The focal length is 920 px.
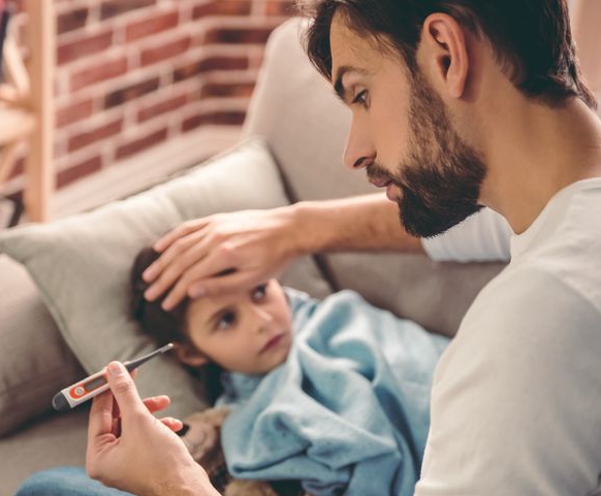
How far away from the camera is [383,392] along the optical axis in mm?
1417

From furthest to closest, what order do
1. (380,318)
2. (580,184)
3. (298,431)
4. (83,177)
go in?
1. (83,177)
2. (380,318)
3. (298,431)
4. (580,184)

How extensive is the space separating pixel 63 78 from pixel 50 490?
5.94ft

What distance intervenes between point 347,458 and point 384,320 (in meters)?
0.34

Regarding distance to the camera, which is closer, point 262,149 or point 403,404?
point 403,404

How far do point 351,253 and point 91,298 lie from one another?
18.4 inches

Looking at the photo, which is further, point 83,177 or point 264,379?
point 83,177

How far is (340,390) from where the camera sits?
1419 millimetres

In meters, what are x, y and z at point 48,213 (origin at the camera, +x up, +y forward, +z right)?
(0.09, 2.37, -0.65)

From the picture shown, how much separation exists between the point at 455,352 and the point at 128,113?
2.30 m

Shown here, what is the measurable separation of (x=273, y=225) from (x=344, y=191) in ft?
0.84

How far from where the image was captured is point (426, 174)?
1.05 m

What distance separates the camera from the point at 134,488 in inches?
42.4

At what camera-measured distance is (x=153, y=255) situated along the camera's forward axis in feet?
4.81

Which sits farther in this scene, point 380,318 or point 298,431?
point 380,318

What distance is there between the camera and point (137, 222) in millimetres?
1545

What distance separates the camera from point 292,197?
1.78 metres

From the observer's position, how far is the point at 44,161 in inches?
90.3

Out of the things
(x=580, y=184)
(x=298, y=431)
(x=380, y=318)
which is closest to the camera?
(x=580, y=184)

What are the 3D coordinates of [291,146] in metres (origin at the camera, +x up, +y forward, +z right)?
(0.20, 1.78, -0.02)

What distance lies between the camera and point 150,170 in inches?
126

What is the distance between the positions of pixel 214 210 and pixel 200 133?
1805 mm

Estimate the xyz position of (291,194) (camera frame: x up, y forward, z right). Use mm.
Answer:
(104, 1777, -17)
